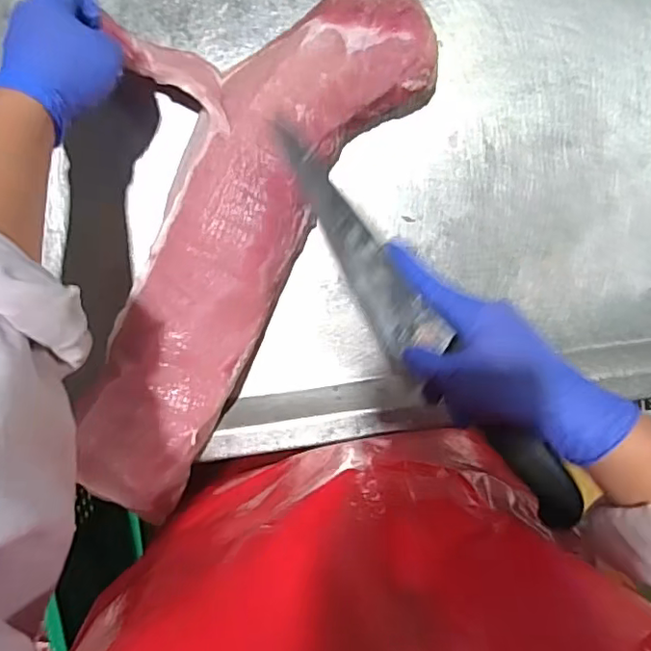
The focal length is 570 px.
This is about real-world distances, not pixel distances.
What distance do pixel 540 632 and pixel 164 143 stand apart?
47.4 cm

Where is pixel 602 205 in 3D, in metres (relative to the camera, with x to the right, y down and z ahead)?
(0.261, -0.113, 0.527)

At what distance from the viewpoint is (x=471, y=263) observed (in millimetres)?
529

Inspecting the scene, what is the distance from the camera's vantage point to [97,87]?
1.371 feet

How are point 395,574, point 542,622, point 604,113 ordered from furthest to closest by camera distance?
1. point 604,113
2. point 395,574
3. point 542,622

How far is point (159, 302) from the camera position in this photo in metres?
0.48

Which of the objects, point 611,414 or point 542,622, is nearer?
point 542,622

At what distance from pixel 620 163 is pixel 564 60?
108mm

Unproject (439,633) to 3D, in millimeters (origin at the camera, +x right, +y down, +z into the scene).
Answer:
(47, 125, 233)

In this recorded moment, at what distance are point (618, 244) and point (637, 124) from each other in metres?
0.11

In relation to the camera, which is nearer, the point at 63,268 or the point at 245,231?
the point at 245,231

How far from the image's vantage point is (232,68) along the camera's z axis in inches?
19.71

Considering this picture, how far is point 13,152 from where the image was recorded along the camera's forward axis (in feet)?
1.19

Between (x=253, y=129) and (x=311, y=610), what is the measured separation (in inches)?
14.08

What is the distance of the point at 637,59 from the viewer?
0.51 metres

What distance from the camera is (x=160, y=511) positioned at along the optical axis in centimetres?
47.2

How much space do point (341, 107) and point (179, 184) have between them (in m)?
0.15

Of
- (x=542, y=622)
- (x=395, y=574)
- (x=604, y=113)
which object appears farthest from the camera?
(x=604, y=113)

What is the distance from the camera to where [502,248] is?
53.0cm

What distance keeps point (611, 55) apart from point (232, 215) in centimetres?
37.5

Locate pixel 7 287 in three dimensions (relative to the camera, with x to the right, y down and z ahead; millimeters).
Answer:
(-161, -19, 297)

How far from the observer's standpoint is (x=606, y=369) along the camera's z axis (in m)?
0.52
